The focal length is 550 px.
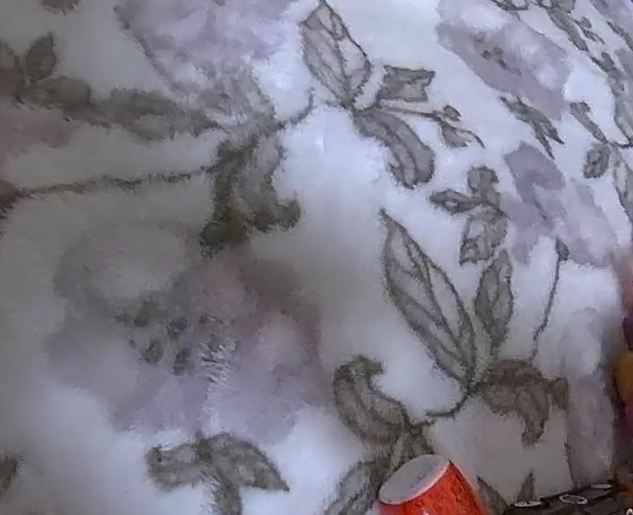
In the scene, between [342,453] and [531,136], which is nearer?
[342,453]

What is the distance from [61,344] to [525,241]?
16.1 centimetres

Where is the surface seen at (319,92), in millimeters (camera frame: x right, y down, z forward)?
(3, -55, 178)

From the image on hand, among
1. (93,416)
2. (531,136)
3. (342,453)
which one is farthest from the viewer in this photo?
(531,136)

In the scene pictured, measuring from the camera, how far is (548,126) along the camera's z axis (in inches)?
8.99

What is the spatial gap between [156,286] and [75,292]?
0.068 feet

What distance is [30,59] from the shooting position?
143 millimetres

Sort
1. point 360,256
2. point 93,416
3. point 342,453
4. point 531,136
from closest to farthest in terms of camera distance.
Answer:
point 93,416 < point 342,453 < point 360,256 < point 531,136

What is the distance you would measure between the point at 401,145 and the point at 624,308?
0.123 meters

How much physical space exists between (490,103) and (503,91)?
0.048 ft

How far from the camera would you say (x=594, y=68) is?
271 millimetres

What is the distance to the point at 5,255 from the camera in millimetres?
122

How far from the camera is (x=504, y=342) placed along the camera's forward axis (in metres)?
0.177

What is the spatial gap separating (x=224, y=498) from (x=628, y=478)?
17.1 cm

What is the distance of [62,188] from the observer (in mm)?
134

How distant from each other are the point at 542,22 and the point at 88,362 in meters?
0.282

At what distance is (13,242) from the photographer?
124mm

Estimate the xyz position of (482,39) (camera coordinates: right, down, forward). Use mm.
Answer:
(77, -101, 228)

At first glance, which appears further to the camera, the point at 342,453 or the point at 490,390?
the point at 490,390

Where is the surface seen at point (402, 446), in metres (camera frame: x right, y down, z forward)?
(0.026, 0.053, 0.149)

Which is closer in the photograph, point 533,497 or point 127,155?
point 127,155

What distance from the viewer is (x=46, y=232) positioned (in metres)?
0.128

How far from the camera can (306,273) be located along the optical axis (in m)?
0.153
